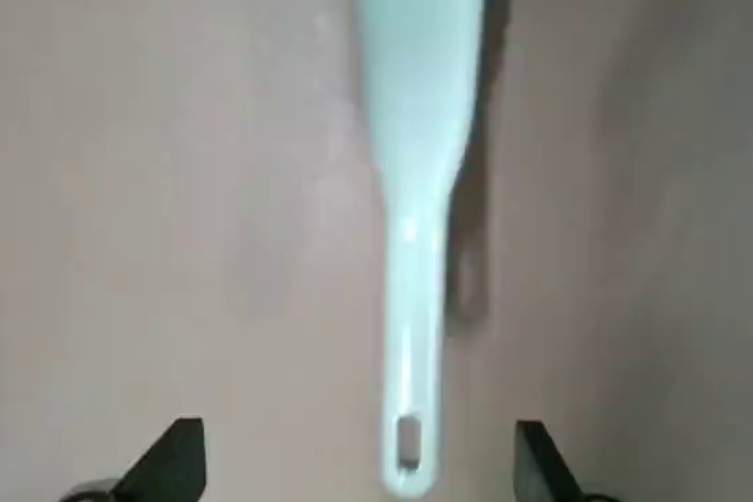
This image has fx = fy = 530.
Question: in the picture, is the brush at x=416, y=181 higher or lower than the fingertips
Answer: higher

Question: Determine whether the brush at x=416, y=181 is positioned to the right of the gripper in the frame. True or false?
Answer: true

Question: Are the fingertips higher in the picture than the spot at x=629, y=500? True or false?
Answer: true

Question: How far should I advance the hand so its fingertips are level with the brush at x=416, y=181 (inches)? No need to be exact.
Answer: 2 inches

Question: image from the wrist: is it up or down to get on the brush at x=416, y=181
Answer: up

